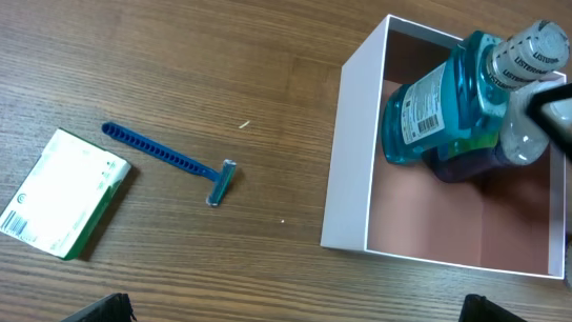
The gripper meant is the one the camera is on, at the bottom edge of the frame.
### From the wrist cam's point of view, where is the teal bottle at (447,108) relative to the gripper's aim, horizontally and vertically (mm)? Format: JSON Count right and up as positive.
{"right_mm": 116, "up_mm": 14}

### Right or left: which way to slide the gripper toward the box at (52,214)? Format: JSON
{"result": "left"}

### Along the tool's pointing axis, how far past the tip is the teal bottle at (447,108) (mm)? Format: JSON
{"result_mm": 190}

